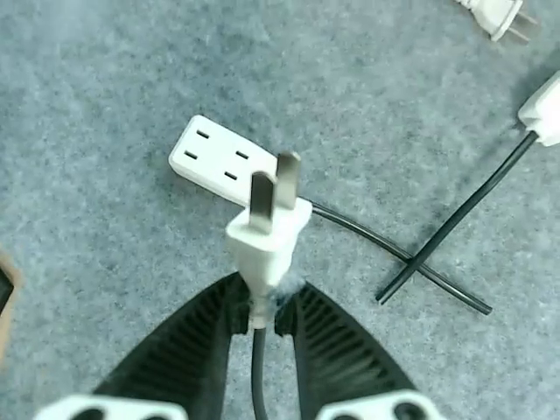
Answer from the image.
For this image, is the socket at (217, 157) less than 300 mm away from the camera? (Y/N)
Y
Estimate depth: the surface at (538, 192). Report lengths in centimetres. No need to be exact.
23
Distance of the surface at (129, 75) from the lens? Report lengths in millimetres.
211
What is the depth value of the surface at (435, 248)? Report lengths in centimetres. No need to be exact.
21
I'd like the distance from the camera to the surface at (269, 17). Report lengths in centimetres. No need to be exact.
22
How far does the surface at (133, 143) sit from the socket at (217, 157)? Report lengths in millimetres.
51
